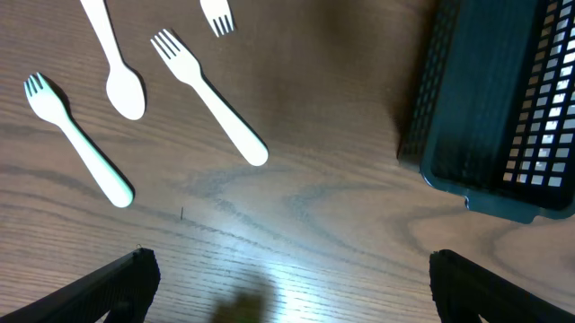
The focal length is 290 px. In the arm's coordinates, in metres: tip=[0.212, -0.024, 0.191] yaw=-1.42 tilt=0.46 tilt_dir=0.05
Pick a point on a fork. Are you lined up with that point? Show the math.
Fork: at (47, 104)
Spot straight below the gripper: (278, 196)
Error right in the image ≈ -0.227 m
Error up in the image ≈ 0.088 m
Image right, in the arm's axes = (cos(yaw), sin(yaw)) = (cos(-1.42), sin(-1.42)) = (0.150, -0.989)
Image up, in the arm's axes = (-sin(yaw), cos(yaw)) = (0.989, 0.150)
Move = error right × image right + error up × image up = -0.227 × (0.150, -0.989) + 0.088 × (0.989, 0.150) = (0.053, 0.238) m
New position = tip + move = (0.212, -0.024) + (0.053, 0.238) = (0.265, 0.214) m
Length of the move = √(0.053² + 0.238²) = 0.244 m
Lined up (within 0.02 m)? 0.244 ≥ 0.02, so no
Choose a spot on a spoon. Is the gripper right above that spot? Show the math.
Spoon: at (124, 89)
Spot straight below the gripper: (278, 196)
Error right in the image ≈ -0.155 m
Error up in the image ≈ 0.105 m
Image right, in the arm's axes = (cos(yaw), sin(yaw)) = (cos(-1.42), sin(-1.42)) = (0.150, -0.989)
Image up, in the arm's axes = (-sin(yaw), cos(yaw)) = (0.989, 0.150)
Move = error right × image right + error up × image up = -0.155 × (0.150, -0.989) + 0.105 × (0.989, 0.150) = (0.081, 0.169) m
New position = tip + move = (0.212, -0.024) + (0.081, 0.169) = (0.293, 0.145) m
Length of the move = √(0.081² + 0.169²) = 0.187 m
Lined up (within 0.02 m)? 0.187 ≥ 0.02, so no
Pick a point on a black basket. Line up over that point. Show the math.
Black basket: at (488, 143)
Spot straight below the gripper: (278, 196)
Error right in the image ≈ 0.216 m
Error up in the image ≈ 0.058 m
Image right, in the arm's axes = (cos(yaw), sin(yaw)) = (cos(-1.42), sin(-1.42)) = (0.150, -0.989)
Image up, in the arm's axes = (-sin(yaw), cos(yaw)) = (0.989, 0.150)
Move = error right × image right + error up × image up = 0.216 × (0.150, -0.989) + 0.058 × (0.989, 0.150) = (0.090, -0.205) m
New position = tip + move = (0.212, -0.024) + (0.090, -0.205) = (0.302, -0.229) m
Length of the move = √(0.090² + (-0.205)²) = 0.224 m
Lined up to begin with (within 0.02 m)? 0.224 ≥ 0.02, so no
